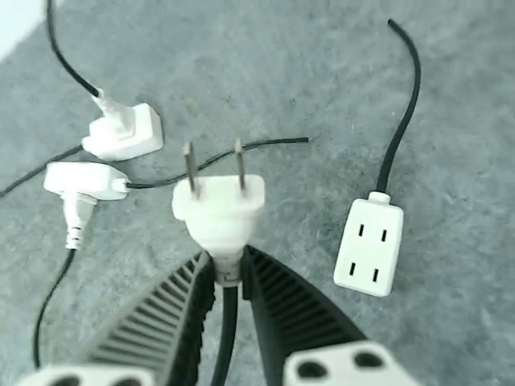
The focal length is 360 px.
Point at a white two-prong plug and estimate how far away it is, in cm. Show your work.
Position in the image: (219, 207)
Edge pixels: (172, 199), (255, 219)
Apparent size = √((255 − 172)² + (219 − 199)²) = 85 px
True size ≈ 2.3 cm
Depth = focal length × true size / apparent size = 360 × 2.3 / 85 = 9.7 cm
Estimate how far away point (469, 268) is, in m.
0.197
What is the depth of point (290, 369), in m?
0.070
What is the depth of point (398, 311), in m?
0.200
